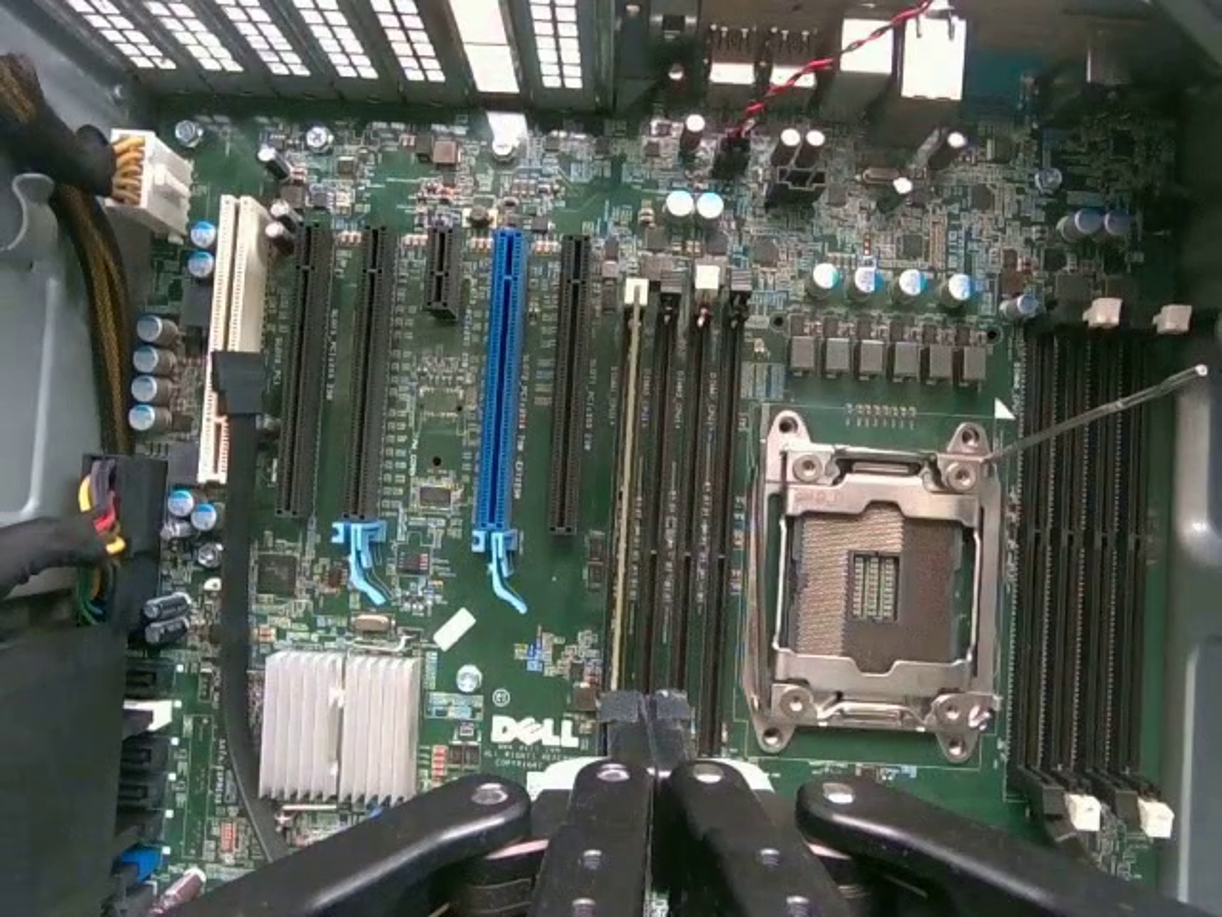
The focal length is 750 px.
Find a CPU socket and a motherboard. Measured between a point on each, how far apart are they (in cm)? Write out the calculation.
CPU socket: at (871, 616), depth: about 22.6 cm
Motherboard: at (642, 402), depth: about 23.0 cm
Offset across the image: about 9.5 cm
Depth offset = 23.0 - 22.6 = 0.4 cm
Straight-line distance = sqrt(offset across the image^2 + depth offset^2) = sqrt(9.5^2 + 0.4^2) = 9.5 cm
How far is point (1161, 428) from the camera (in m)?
0.231
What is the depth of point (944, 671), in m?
0.222
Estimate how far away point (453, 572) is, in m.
0.230
